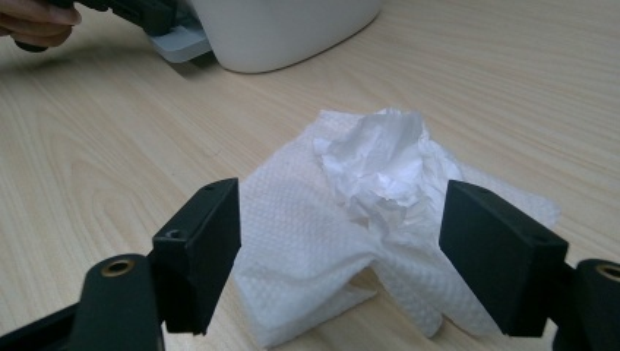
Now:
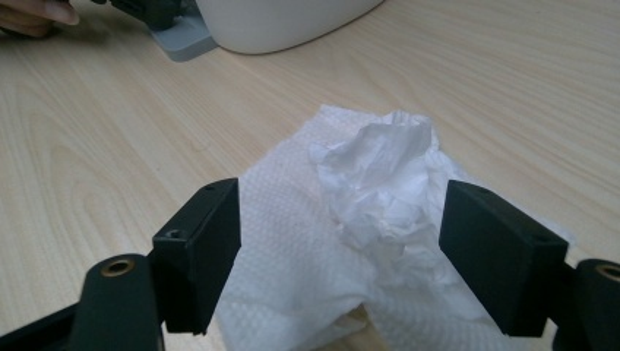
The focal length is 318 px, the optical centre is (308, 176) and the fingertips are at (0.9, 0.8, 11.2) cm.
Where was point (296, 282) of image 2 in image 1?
[310, 254]
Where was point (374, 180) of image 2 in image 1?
[374, 167]
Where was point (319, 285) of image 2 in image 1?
[332, 251]
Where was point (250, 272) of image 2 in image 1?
[267, 250]
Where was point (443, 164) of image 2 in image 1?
[435, 150]
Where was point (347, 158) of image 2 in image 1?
[348, 148]
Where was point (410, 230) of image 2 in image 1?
[409, 202]
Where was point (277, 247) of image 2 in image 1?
[290, 228]
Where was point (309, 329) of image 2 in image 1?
[326, 291]
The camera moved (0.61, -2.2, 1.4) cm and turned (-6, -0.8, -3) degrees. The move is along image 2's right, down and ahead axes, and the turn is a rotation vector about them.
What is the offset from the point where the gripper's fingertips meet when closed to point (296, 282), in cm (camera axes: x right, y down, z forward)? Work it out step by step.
In image 1: (310, 254)
Lens distortion: small
Corrected for the turn = (310, 254) rotated by (6, 0.8, 3) degrees = (311, 220)
Disparity in y = 220 − 282 = -62 px
Pixels from centre = 220 − 176 = 44 px
Depth = (focal length × move down − pixels from centre × move ahead) / disparity = (318 × (-2.2) − 44 × 1.4) / (-62) = (-699.6 − 61.6) / (-62) = -761.2 / (-62) = 12.3 cm
Right of the camera = (x − centre x) × depth / focal length = (296 − 308) × 12.3 / 318 = -0.5 cm
Down from the camera = (y − centre y) × depth / focal length = (282 − 176) × 12.3 / 318 = 4.1 cm
From the fingertips = (right, down, depth) − fingertips = (-0.5, 4.1, 12.3) − (0.9, 0.8, 11.2) = (-1.4, 3.3, 1.1) cm
Between the fingers? no
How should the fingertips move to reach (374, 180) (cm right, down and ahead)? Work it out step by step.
In image 1: (374, 167)
Lens distortion: small
Corrected for the turn = (374, 167) rotated by (6, 0.8, 3) degrees = (380, 137)
Disparity in y = 137 − 180 = -43 px
Pixels from centre = 137 − 176 = -39 px
Depth = (focal length × move down − pixels from centre × move ahead) / disparity = (318 × (-2.2) − (-39) × 1.4) / (-43) = (-699.6 − (-54.6)) / (-43) = -645 / (-43) = 15.0 cm
Right of the camera = (x − centre x) × depth / focal length = (374 − 308) × 15.0 / 318 = 3.1 cm
Down from the camera = (y − centre y) × depth / focal length = (180 − 176) × 15.0 / 318 = 0.2 cm
From the fingertips = (right, down, depth) − fingertips = (3.1, 0.2, 15.0) − (0.9, 0.8, 11.2) = (2.2, -0.6, 3.8) cm
Between the fingers? no
